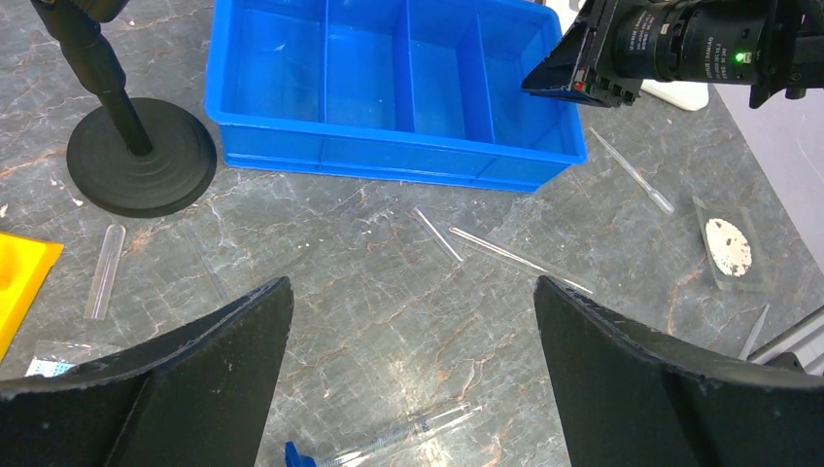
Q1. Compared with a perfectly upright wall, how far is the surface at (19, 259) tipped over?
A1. approx. 87°

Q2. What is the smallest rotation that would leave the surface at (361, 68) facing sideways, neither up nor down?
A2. approx. 89°

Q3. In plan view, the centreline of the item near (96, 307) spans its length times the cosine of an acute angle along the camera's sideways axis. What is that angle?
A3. approx. 89°

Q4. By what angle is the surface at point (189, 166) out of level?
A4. approx. 7°

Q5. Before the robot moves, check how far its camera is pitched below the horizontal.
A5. approx. 64°

